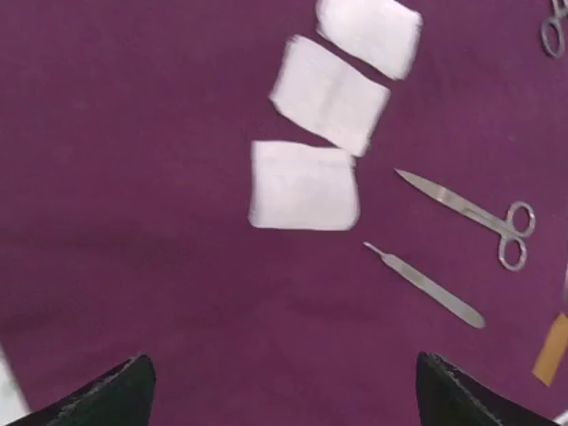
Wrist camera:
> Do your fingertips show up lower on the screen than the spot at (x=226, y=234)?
yes
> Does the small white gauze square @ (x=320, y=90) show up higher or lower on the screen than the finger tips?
higher
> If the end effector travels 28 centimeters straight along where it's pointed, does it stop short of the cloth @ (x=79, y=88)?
no
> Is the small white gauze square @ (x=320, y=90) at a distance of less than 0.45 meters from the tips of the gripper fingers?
yes
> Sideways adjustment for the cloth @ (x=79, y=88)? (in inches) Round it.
left by 4
